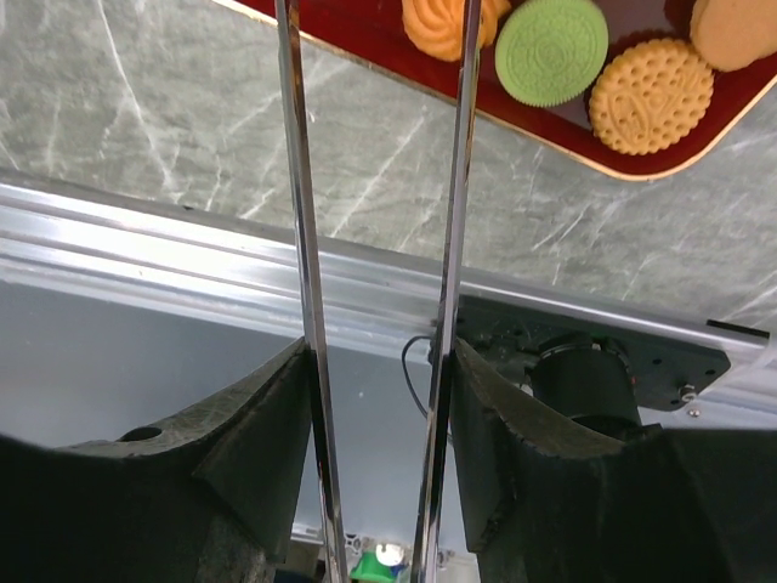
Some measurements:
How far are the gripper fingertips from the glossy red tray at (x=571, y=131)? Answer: Estimated at 141 mm.
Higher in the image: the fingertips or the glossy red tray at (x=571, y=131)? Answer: In the image, the glossy red tray at (x=571, y=131) appears higher than the fingertips.
